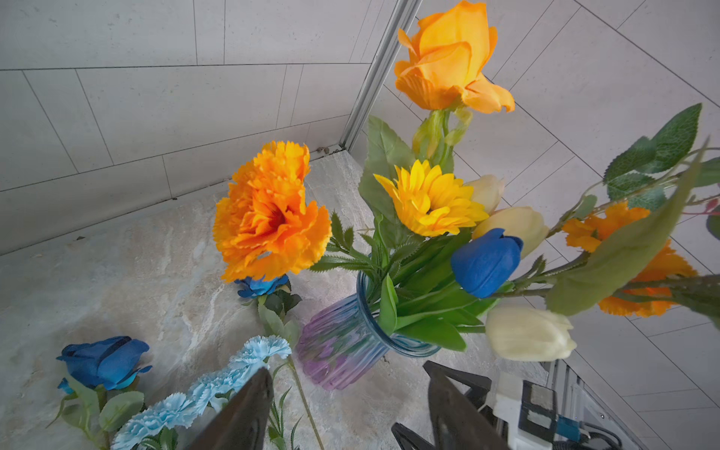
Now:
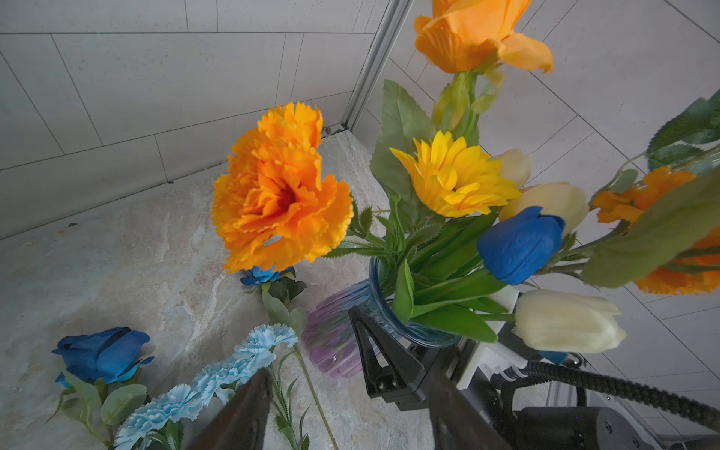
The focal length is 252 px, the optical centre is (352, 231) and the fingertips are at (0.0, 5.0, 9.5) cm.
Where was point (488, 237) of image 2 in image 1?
[458, 255]
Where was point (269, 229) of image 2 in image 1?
[261, 246]
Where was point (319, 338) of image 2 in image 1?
[312, 350]
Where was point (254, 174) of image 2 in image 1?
[249, 199]
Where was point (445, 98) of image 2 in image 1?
[422, 131]
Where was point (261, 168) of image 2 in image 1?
[255, 195]
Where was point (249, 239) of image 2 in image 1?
[244, 254]
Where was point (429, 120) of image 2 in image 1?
[410, 150]
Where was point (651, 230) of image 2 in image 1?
[601, 265]
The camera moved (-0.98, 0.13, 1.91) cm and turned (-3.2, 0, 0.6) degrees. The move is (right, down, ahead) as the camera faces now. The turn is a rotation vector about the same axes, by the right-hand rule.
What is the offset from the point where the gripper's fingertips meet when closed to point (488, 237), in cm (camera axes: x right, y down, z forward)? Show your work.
Same point in image 1: (458, 255)
Lens distortion: small
With the camera's turn undone = (458, 255) rotated by (3.2, 0, -0.6) degrees = (458, 240)
Shift in x = 458 - 488 = -30 px
Pixels from centre = 458 - 352 = 106 px
Depth = (focal length × move right - pixels from centre × move ahead) / shift = (252 × (-0.98) - 106 × 1.91) / (-30) = (-246.96 - 202.46) / (-30) = -449.42 / (-30) = 15.0 cm
Right of the camera = (x - centre x) × depth / focal length = (488 - 352) × 15.0 / 252 = 8.1 cm
Down from the camera = (y - centre y) × depth / focal length = (237 - 231) × 15.0 / 252 = 0.4 cm
From the fingertips = (right, down, depth) - fingertips = (8.1, 0.4, 15.0) - (0.0, 5.0, 9.5) = (8.1, -4.6, 5.5) cm
Would closing now pinch that exact spot? no
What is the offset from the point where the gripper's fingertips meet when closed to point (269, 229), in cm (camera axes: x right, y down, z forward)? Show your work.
Same point in image 1: (261, 246)
Lens distortion: small
With the camera's turn undone = (261, 246) rotated by (3.2, 0, -0.6) degrees = (261, 233)
Shift in x = 261 - 269 = -8 px, too small to triangulate
Depth ≈ 9.4 cm
Right of the camera = (x - centre x) × depth / focal length = (269 - 352) × 9.4 / 252 = -3.1 cm
Down from the camera = (y - centre y) × depth / focal length = (229 - 231) × 9.4 / 252 = -0.1 cm
From the fingertips = (right, down, depth) - fingertips = (-3.1, -0.1, 9.4) - (0.0, 5.0, 9.5) = (-3.1, -5.1, -0.1) cm
Would closing now pinch that exact spot? no
